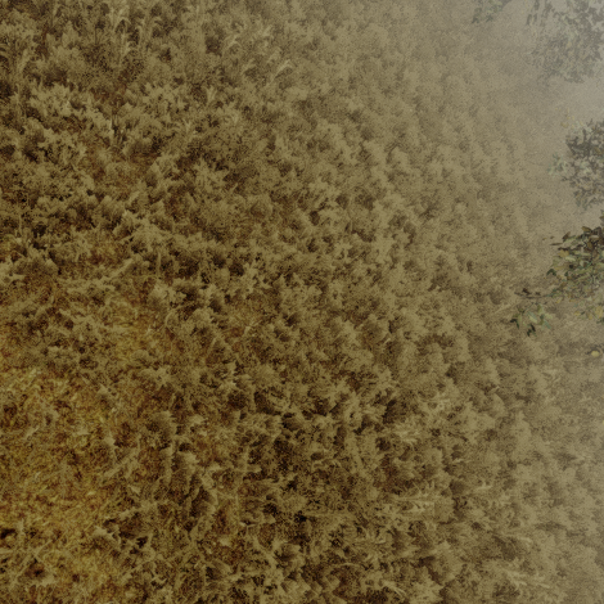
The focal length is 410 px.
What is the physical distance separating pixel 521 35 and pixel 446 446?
18964mm

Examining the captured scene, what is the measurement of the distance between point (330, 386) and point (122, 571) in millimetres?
3234

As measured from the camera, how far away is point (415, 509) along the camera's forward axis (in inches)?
219

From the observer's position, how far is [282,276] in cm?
618

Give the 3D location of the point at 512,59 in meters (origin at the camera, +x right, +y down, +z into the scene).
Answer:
(8.31, -9.56, 15.78)

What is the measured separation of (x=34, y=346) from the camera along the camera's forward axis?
404 centimetres

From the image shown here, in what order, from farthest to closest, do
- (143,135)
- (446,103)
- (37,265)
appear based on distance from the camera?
(446,103) → (143,135) → (37,265)

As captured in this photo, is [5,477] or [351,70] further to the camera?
[351,70]

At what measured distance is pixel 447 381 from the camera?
7.06 m

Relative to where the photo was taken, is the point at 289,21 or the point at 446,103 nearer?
the point at 289,21

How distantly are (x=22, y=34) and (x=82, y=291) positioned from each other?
3.54 m

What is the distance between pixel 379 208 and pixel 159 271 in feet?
13.5

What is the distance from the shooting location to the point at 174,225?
18.6 feet

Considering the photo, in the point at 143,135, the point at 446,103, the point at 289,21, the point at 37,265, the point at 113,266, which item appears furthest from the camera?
the point at 446,103

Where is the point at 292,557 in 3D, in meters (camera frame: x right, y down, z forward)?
(-0.10, 2.98, 4.87)

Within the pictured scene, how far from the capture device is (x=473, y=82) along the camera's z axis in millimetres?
12627

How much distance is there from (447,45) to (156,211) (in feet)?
38.8

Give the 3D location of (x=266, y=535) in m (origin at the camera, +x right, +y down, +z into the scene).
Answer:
(-0.41, 2.80, 5.00)

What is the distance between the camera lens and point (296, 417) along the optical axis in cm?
540

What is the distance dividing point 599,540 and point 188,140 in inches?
402

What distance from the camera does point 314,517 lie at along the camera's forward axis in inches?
206

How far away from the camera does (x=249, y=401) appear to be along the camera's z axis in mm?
5243
